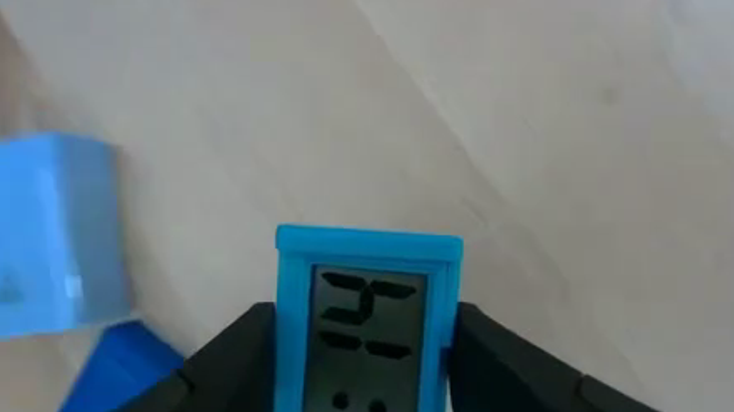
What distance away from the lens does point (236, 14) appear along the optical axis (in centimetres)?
15.9

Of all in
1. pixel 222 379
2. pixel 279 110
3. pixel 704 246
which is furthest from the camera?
pixel 279 110

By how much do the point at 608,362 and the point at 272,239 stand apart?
0.093 m

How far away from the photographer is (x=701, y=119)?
5.38 inches

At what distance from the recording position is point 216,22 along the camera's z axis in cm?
16.0

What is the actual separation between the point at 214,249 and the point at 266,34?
0.213ft

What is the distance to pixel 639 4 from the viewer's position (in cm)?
14.0

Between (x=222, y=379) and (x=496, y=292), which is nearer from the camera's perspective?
(x=222, y=379)

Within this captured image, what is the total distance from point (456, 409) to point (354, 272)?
1.18 inches

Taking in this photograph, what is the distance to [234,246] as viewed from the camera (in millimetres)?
157

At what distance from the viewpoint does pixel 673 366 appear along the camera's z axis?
13.5 centimetres

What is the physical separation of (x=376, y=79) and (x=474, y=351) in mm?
87

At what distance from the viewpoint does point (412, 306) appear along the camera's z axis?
0.323ft

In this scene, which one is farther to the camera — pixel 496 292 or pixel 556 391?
pixel 496 292

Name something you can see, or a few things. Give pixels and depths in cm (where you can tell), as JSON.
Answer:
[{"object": "light blue block", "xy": [29, 254], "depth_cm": 14.0}, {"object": "dark blue block", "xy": [112, 401]}, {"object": "grey display", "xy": [369, 379], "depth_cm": 9.8}]

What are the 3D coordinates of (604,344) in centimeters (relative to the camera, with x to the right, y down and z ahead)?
(5.8, 3.4, 13.8)

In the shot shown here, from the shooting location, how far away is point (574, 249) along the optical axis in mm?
140

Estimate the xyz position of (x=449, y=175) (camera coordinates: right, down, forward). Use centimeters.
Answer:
(2.1, -0.8, 14.7)
